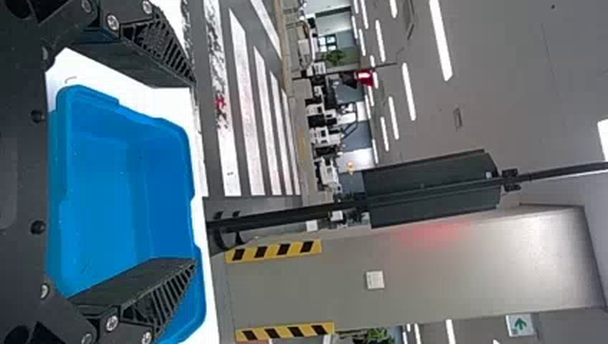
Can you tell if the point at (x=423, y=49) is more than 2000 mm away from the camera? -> yes
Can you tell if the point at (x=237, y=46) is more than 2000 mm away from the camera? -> yes
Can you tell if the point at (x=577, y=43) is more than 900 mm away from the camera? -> yes
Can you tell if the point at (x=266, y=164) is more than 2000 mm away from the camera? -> yes
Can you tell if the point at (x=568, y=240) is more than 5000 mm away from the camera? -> no
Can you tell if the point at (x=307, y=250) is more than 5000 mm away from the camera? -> no
